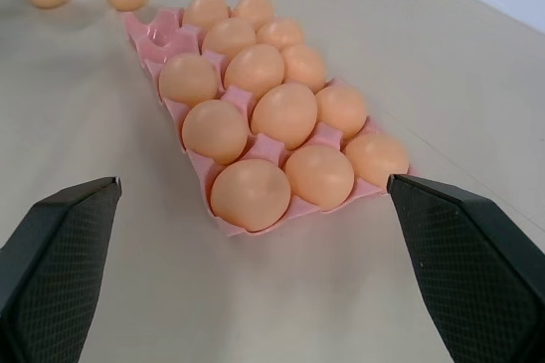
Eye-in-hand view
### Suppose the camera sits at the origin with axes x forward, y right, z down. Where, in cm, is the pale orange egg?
(20.3, 0.6, 1.9)

